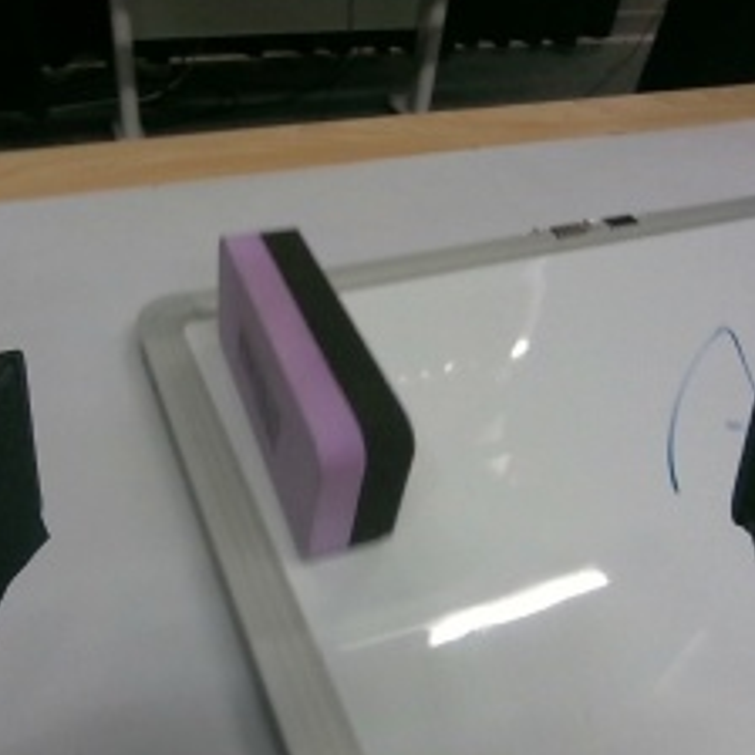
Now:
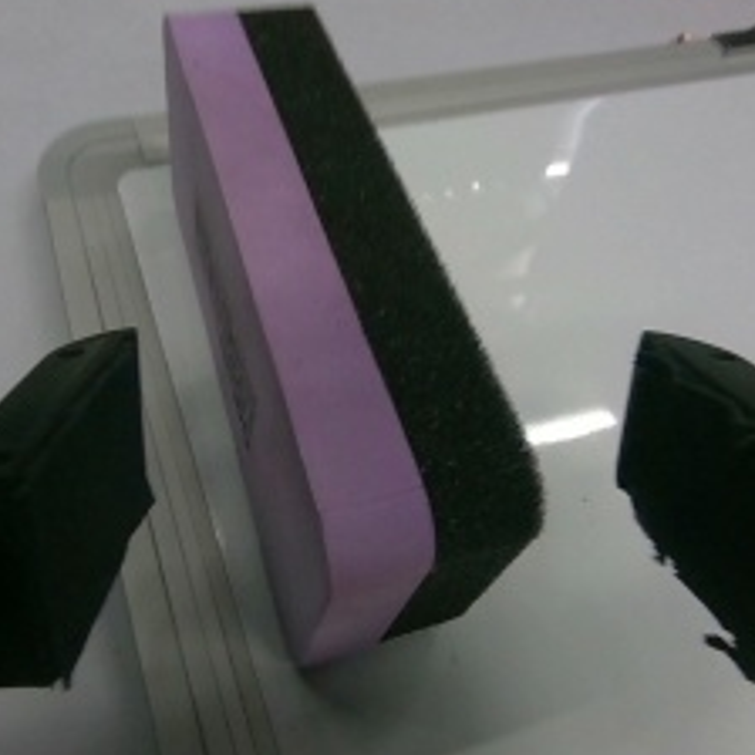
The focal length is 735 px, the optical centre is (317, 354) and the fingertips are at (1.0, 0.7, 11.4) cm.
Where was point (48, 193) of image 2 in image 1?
[144, 336]
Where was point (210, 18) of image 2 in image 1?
[246, 237]
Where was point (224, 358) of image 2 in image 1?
[259, 414]
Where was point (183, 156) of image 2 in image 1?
[229, 307]
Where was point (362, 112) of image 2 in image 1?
[327, 282]
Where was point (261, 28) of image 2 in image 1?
[273, 241]
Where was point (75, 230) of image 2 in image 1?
[162, 356]
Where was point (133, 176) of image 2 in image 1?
[193, 325]
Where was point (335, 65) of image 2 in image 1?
[312, 259]
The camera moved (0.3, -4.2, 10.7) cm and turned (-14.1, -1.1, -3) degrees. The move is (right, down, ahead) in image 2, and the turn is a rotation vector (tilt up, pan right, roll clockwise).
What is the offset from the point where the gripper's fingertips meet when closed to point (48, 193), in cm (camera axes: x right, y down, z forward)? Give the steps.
Match in image 1: (144, 336)
Lens distortion: small
With the camera's turn undone = (144, 336) rotated by (14.1, 1.1, 3) degrees = (159, 142)
Disparity in x = 159 - 48 = 111 px
Pixels from centre = 159 - 317 = -158 px
Depth = (focal length × move right - pixels from centre × move ahead) / disparity = (735 × 0.3 - (-158) × 10.7) / 111 = (220.5 - (-1690.6)) / 111 = 1911.1 / 111 = 17.2 cm
Right of the camera = (x - centre x) × depth / focal length = (48 - 317) × 17.2 / 735 = -6.3 cm
Down from the camera = (y - centre y) × depth / focal length = (193 - 354) × 17.2 / 735 = -3.8 cm
Offset = (right, down, depth) - fingertips = (-6.3, -3.8, 17.2) - (1.0, 0.7, 11.4) = (-7.3, -4.5, 5.8) cm
Is that point where the fingertips would close? no
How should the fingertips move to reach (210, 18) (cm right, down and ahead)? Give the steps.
Match in image 1: (246, 237)
Lens distortion: small
With the camera's turn undone = (246, 237) rotated by (14.1, 1.1, 3) degrees = (267, 37)
Disparity in x = 267 - 210 = 57 px
Pixels from centre = 267 - 317 = -50 px
Depth = (focal length × move right - pixels from centre × move ahead) / disparity = (735 × 0.3 - (-50) × 10.7) / 57 = (220.5 - (-535)) / 57 = 755.5 / 57 = 13.3 cm
Right of the camera = (x - centre x) × depth / focal length = (210 - 317) × 13.3 / 735 = -1.9 cm
Down from the camera = (y - centre y) × depth / focal length = (18 - 354) × 13.3 / 735 = -6.1 cm
Offset = (right, down, depth) - fingertips = (-1.9, -6.1, 13.3) - (1.0, 0.7, 11.4) = (-2.9, -6.8, 1.9) cm
Is that point where the fingertips would close? no
